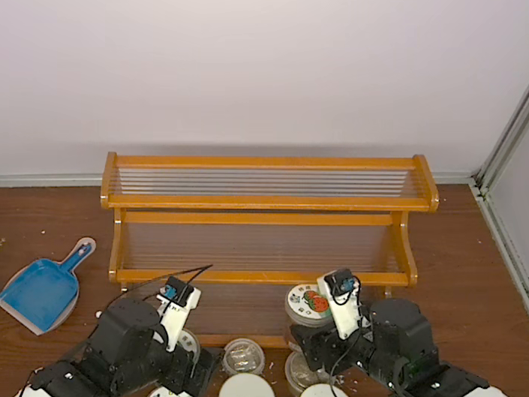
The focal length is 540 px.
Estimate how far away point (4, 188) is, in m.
1.256
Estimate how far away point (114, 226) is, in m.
0.919
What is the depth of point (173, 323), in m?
0.728
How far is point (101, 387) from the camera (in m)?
0.632
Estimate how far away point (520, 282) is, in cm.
110.3
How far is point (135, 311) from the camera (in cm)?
64.6
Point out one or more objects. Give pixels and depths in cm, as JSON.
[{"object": "small clear tub red contents", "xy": [241, 355], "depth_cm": 89.4}, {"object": "wooden three-tier shelf", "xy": [232, 224], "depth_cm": 97.4}, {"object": "blue plastic dustpan", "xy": [41, 293], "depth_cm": 104.8}]
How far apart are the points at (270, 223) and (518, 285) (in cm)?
54.5
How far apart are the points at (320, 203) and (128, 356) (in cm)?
35.7
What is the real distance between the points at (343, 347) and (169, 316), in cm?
24.8
